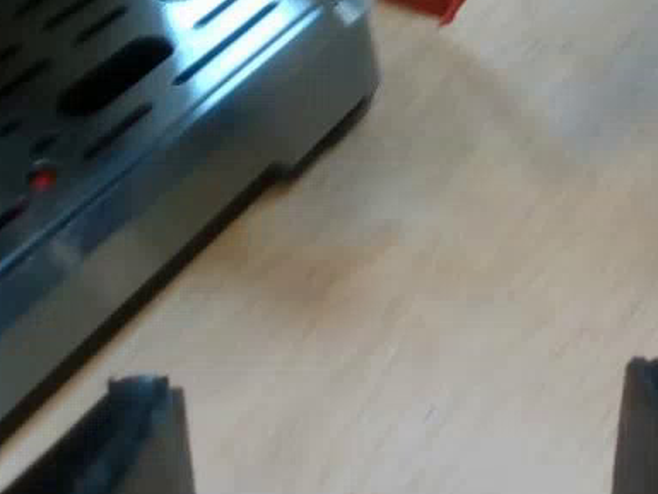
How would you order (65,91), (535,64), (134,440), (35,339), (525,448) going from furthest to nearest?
1. (535,64)
2. (65,91)
3. (525,448)
4. (35,339)
5. (134,440)

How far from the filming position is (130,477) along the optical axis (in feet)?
0.32

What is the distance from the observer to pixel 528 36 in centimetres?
50.9

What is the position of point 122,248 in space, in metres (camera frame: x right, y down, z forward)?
(-0.068, 0.000, 0.344)

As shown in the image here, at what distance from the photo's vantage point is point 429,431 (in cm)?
34.8

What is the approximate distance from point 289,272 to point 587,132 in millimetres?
157

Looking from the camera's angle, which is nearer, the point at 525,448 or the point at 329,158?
the point at 525,448

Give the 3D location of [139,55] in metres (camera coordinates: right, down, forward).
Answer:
(-0.073, -0.074, 0.403)

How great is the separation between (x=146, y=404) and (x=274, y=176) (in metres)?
0.32

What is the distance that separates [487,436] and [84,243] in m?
0.15

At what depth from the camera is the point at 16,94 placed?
0.38 m

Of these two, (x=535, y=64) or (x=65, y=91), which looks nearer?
(x=65, y=91)

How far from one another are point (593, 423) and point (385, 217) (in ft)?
0.39

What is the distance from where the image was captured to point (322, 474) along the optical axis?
1.102ft

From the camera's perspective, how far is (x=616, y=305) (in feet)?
1.27

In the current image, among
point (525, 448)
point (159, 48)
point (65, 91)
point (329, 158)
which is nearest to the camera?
point (525, 448)

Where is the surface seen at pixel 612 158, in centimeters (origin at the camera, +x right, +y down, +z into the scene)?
(12.3, -3.9, 44.6)

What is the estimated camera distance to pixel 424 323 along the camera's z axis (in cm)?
38.0

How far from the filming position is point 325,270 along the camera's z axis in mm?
397

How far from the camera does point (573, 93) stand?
0.48 metres

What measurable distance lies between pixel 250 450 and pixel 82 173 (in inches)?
4.22

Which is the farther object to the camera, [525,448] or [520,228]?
[520,228]

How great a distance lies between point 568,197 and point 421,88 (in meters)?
0.09
